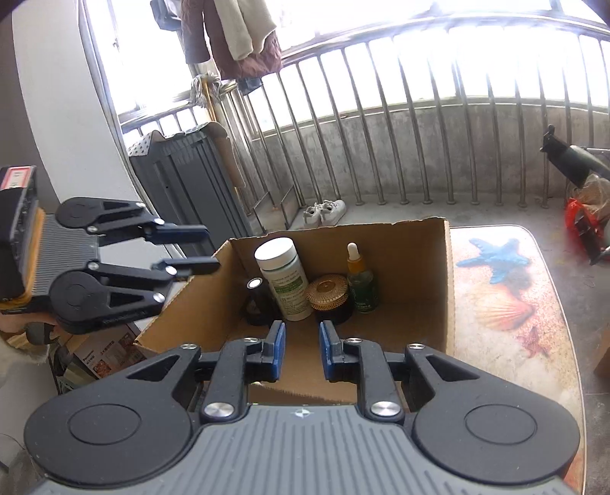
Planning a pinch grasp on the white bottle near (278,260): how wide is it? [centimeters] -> 4.7 cm
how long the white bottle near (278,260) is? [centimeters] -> 11.6 cm
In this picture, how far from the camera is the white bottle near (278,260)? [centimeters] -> 34.2 cm
